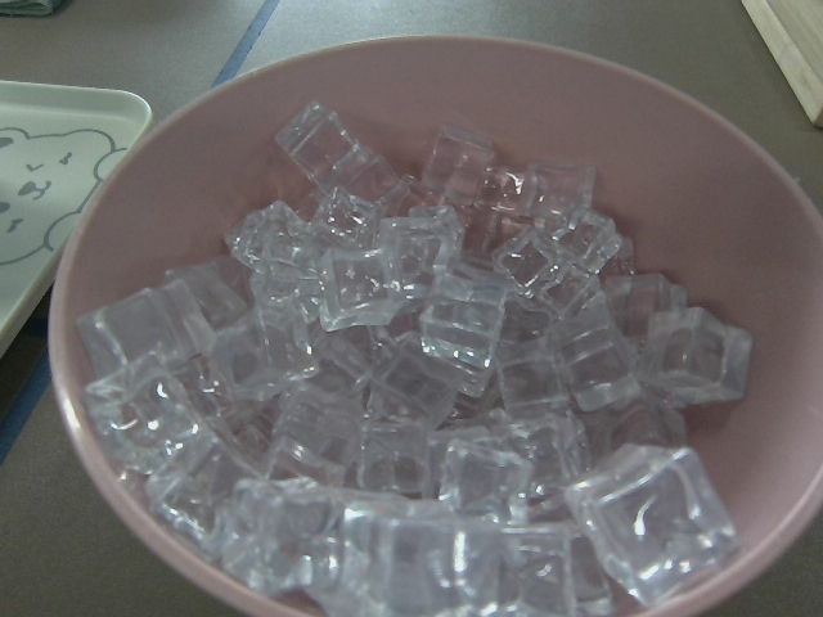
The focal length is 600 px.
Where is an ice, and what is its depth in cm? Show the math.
Position in the image: (675, 508)
Edges: (595, 551), (711, 484)
Size in the image = √((711 − 595)² + (551 − 484)²) = 134 px
Actual size ≈ 2.8 cm
Distance = focal length × actual size ÷ size in the image = 600 × 2.8 ÷ 134 = 12.5 cm
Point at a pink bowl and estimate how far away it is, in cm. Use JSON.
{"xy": [713, 212], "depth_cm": 19.5}
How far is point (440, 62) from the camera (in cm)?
22.4
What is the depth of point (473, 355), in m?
0.198
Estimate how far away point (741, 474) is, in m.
0.154
